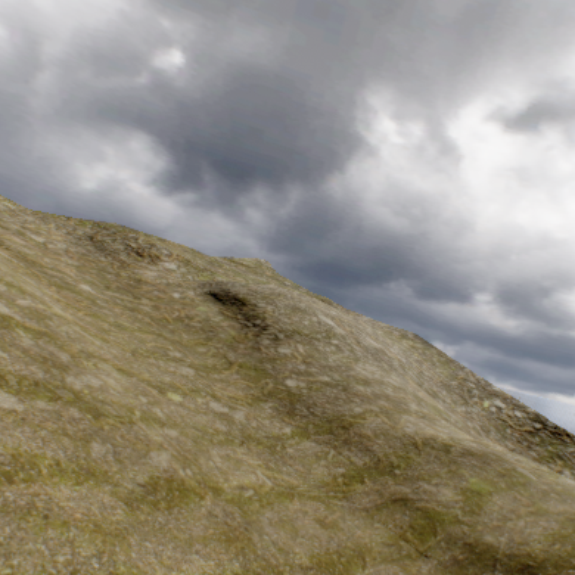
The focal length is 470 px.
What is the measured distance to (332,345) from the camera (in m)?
28.9

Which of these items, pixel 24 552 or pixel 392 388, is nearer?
pixel 24 552

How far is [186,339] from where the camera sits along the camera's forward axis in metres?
25.0

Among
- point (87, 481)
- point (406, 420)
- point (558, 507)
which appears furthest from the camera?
point (406, 420)

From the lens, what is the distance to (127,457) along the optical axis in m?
11.9

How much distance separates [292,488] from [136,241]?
104 ft

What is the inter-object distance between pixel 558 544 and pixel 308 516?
6.80 meters

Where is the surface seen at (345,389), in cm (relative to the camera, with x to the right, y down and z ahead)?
(286, 497, 2228)

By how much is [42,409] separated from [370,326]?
34.8 metres

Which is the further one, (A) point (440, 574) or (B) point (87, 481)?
(A) point (440, 574)

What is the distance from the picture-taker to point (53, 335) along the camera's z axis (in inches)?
620

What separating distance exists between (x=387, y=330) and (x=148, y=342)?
29.5m

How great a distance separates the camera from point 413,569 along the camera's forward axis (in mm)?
11461

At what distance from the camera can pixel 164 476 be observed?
11928mm

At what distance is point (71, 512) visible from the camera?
9028 mm

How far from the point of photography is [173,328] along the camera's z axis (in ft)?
85.4

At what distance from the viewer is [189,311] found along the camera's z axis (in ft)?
95.6

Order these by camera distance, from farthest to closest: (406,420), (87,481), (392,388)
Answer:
(392,388)
(406,420)
(87,481)

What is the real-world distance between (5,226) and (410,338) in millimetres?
35267

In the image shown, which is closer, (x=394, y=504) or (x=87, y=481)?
(x=87, y=481)

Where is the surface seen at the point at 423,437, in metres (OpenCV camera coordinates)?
(5.60, 6.15, 18.61)

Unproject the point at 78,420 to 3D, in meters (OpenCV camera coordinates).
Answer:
(-5.13, 3.37, 12.19)

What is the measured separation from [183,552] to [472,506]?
9.27 m
